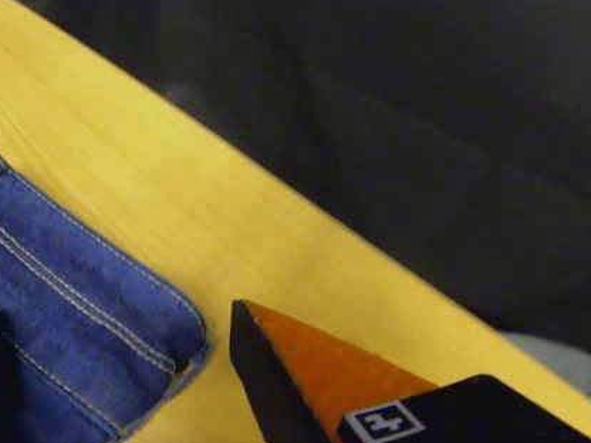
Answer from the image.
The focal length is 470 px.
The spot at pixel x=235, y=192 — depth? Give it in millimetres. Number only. 235
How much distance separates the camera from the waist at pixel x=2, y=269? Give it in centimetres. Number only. 16.3
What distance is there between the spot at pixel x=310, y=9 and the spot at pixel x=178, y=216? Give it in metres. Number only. 0.412
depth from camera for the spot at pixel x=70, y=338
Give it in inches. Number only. 6.0
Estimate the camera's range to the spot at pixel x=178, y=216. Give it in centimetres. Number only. 21.6
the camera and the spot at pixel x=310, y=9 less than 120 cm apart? Yep.
